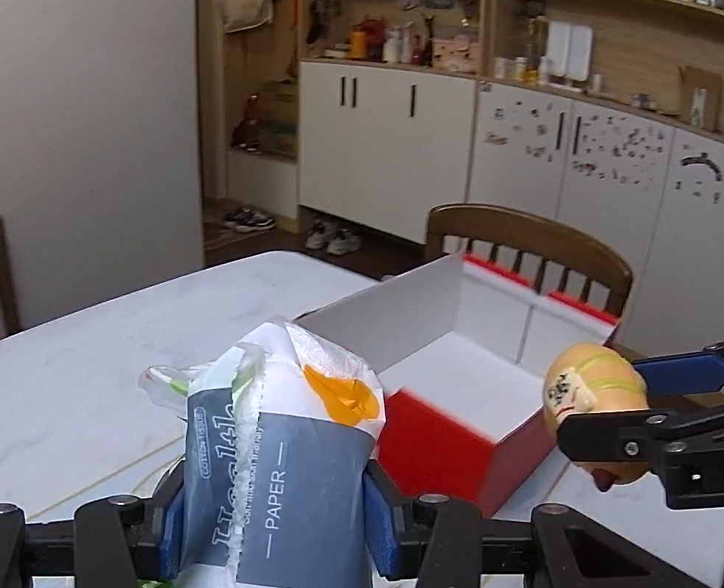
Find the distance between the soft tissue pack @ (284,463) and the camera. 4.7 in
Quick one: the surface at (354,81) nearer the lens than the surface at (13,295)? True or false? false
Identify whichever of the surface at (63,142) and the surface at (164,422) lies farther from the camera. the surface at (63,142)
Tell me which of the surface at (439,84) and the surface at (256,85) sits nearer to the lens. the surface at (439,84)
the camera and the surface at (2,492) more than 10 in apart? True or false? true
